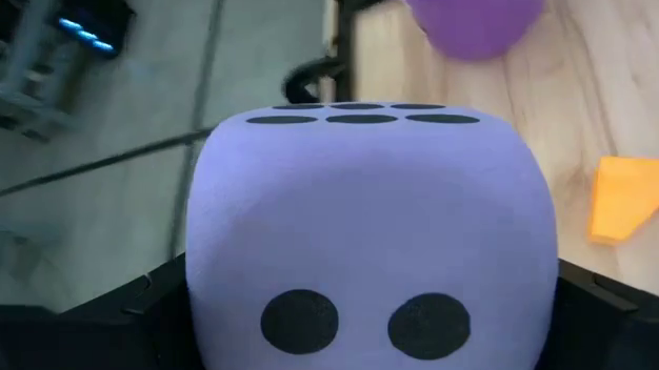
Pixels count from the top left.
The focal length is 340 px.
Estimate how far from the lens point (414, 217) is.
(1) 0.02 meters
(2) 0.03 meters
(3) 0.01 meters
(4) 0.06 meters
4
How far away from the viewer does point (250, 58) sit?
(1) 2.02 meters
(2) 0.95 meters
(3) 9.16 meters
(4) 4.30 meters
1
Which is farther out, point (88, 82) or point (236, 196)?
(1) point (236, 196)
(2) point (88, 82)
2
